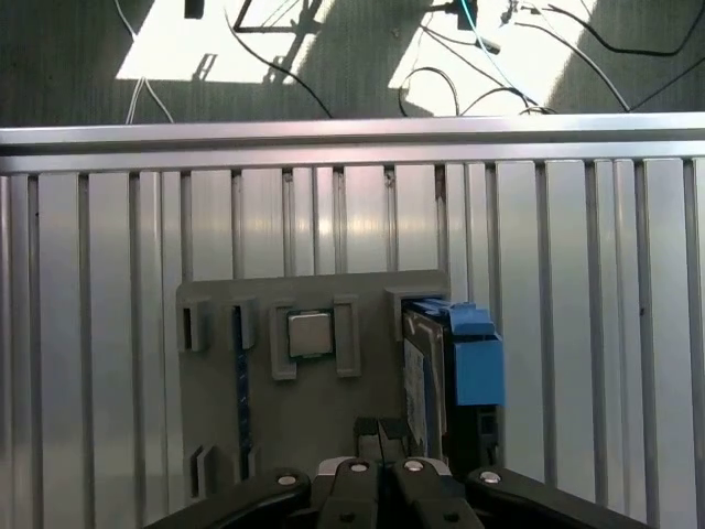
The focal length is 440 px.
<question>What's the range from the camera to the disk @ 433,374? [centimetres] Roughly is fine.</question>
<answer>20 cm.</answer>
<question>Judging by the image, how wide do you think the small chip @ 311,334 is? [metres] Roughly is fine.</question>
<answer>0.03 m.</answer>
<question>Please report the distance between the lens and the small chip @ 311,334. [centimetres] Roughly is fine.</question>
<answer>32 cm.</answer>
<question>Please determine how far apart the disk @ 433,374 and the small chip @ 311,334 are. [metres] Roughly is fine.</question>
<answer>0.14 m.</answer>
